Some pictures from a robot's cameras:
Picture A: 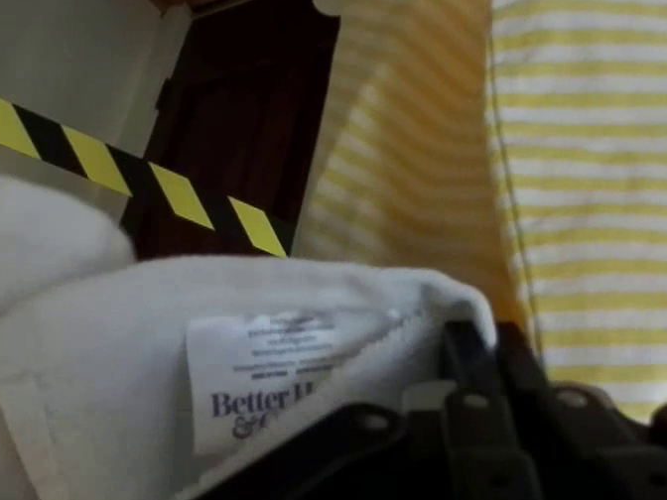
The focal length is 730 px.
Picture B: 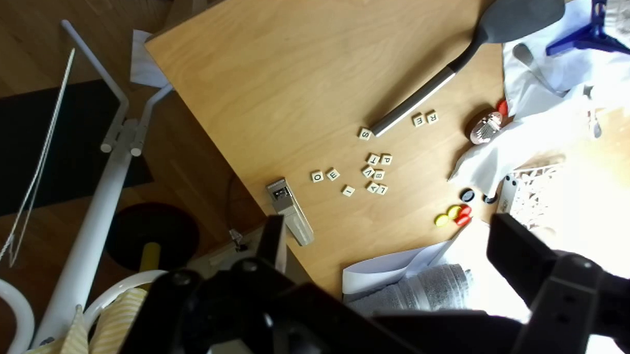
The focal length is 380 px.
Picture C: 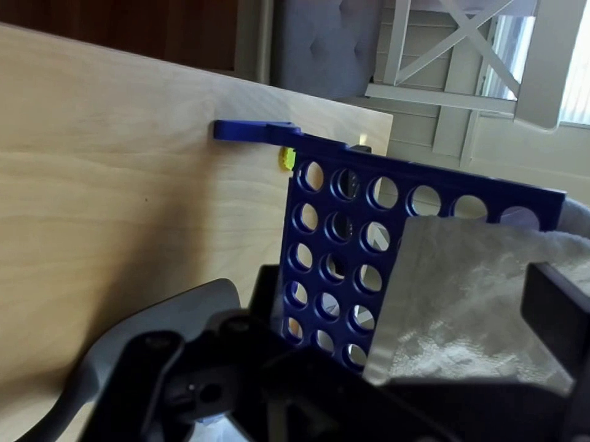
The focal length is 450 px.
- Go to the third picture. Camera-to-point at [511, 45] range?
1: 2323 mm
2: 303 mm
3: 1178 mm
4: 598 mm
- 3
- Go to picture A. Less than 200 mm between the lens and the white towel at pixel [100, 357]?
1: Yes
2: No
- 1
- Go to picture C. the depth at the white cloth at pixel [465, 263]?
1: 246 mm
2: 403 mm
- 1
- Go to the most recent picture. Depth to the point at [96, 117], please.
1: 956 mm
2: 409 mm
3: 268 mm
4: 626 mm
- 3
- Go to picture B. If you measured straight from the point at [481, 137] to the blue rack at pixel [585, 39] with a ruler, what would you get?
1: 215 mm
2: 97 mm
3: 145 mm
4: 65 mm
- 1
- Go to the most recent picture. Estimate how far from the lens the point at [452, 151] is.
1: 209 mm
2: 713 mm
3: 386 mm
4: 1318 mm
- 4
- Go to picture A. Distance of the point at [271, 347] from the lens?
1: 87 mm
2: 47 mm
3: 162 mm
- 3
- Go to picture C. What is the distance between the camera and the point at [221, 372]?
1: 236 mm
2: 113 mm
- 2
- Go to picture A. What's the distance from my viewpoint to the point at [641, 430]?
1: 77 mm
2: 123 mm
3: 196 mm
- 2
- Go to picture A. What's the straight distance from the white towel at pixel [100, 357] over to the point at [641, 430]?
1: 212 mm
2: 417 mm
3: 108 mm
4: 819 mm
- 3
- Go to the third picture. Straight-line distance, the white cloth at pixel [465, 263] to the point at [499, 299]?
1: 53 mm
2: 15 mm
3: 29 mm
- 3
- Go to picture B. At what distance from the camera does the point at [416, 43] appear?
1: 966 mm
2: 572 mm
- 2
